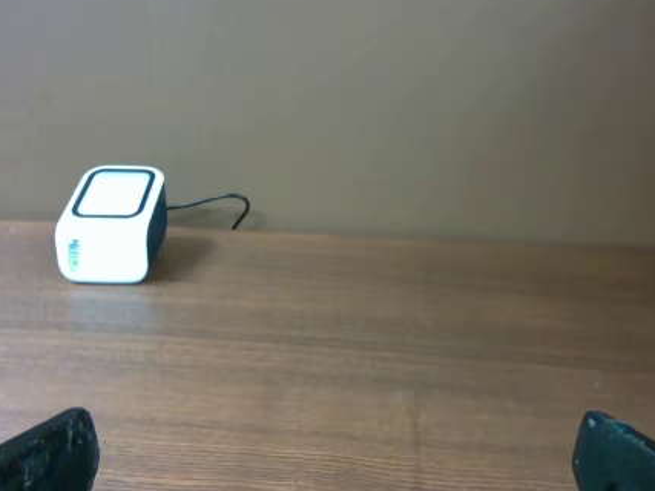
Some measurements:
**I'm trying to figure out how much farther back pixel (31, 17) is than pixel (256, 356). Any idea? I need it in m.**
0.148 meters.

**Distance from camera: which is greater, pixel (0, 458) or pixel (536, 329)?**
Pixel (536, 329).

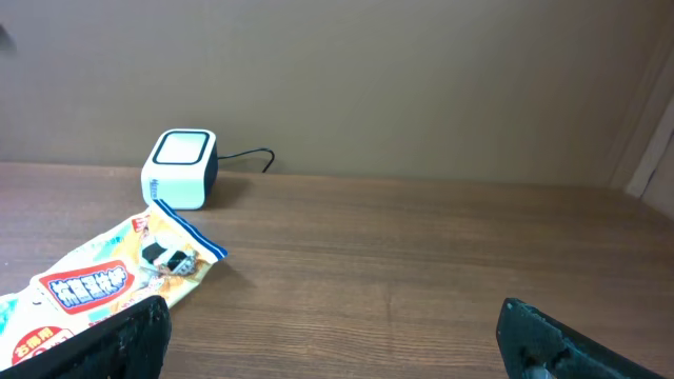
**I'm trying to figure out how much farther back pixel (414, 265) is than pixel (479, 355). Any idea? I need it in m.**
0.109 meters.

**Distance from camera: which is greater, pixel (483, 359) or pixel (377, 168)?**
Pixel (377, 168).

